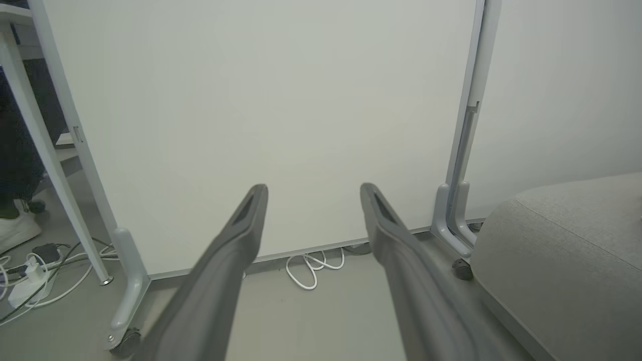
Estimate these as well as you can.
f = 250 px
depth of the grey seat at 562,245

41.1 centimeters

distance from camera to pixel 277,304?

67.7 centimeters

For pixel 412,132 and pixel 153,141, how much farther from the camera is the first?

14.7 centimeters

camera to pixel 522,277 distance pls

47.1 centimeters

